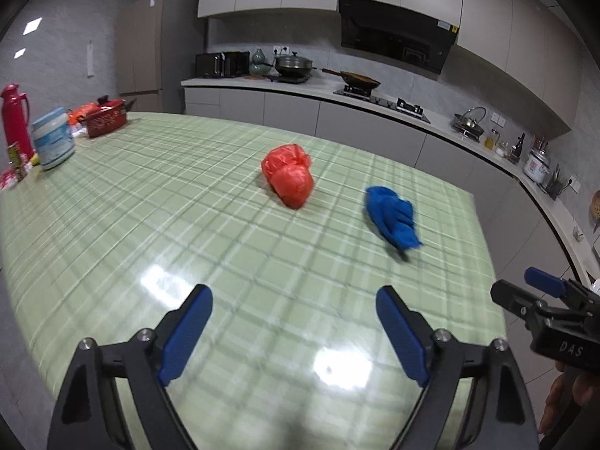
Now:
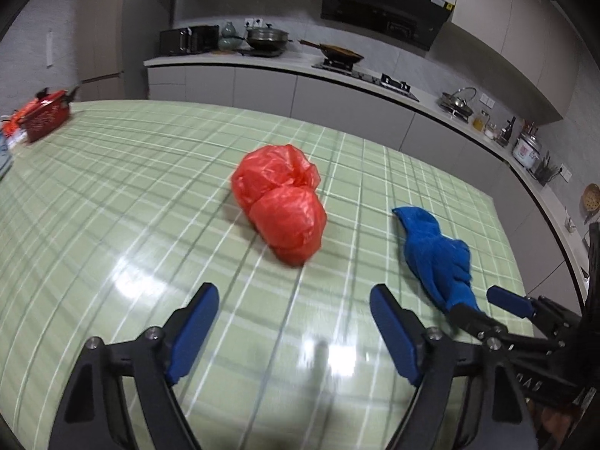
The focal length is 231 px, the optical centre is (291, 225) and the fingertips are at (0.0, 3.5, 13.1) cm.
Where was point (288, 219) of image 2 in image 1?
[291, 178]
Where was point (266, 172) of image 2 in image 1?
[280, 157]
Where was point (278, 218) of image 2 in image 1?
[285, 178]
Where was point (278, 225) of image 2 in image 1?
[285, 181]
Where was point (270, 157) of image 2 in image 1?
[284, 150]
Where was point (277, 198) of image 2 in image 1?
[286, 169]
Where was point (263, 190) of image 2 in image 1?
[278, 166]
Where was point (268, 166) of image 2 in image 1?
[282, 154]
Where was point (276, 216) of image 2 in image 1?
[284, 177]
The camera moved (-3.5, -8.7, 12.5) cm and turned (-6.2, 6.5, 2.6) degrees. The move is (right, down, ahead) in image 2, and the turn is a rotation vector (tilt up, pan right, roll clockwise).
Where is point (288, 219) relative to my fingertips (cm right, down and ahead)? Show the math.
In image 1: (291, 178)
Lens distortion: small
With the camera's turn undone = (291, 178) rotated by (6.2, -6.5, -2.6) degrees = (261, 151)
Disparity in y = 151 - 219 = -68 px
Pixels from centre = 151 - 225 = -74 px
Depth = (focal length · move down - pixels from centre · move ahead) / disparity = (231 · (-8.7) - (-74) · 12.5) / (-68) = (-2009.7 - (-925)) / (-68) = -1084.7 / (-68) = 16.0 cm
Right of the camera = (x - centre x) · depth / focal length = (288 - 291) · 16.0 / 231 = -0.2 cm
Down from the camera = (y - centre y) · depth / focal length = (219 - 225) · 16.0 / 231 = -0.4 cm
Offset = (right, down, depth) - fingertips = (-0.2, -0.4, 16.0) - (0.0, 3.5, 13.1) = (-0.2, -3.9, 2.9) cm
Is that point where the fingertips would close? no
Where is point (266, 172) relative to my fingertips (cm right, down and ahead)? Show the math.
In image 1: (280, 157)
Lens distortion: small
With the camera's turn undone = (280, 157) rotated by (6.2, -6.5, -2.6) degrees = (249, 129)
Disparity in y = 129 - 172 = -43 px
Pixels from centre = 129 - 225 = -96 px
Depth = (focal length · move down - pixels from centre · move ahead) / disparity = (231 · (-8.7) - (-96) · 12.5) / (-43) = (-2009.7 - (-1200)) / (-43) = -809.7 / (-43) = 18.8 cm
Right of the camera = (x - centre x) · depth / focal length = (266 - 291) · 18.8 / 231 = -2.0 cm
Down from the camera = (y - centre y) · depth / focal length = (172 - 225) · 18.8 / 231 = -4.3 cm
Offset = (right, down, depth) - fingertips = (-2.0, -4.3, 18.8) - (0.0, 3.5, 13.1) = (-2.0, -7.8, 5.7) cm
Is that point where the fingertips would close? no
